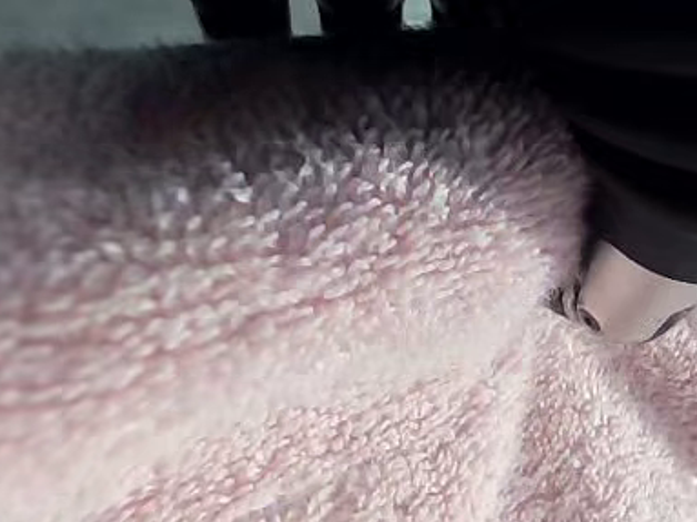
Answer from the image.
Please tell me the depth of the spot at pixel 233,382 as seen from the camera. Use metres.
0.068 metres
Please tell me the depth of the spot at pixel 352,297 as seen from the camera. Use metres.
0.071 metres
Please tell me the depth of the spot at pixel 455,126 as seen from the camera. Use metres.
0.068 metres
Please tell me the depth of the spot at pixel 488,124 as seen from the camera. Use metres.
0.069 metres
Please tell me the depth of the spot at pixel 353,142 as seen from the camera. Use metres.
0.066 metres
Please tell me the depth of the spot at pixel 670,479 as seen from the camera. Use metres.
0.102 metres
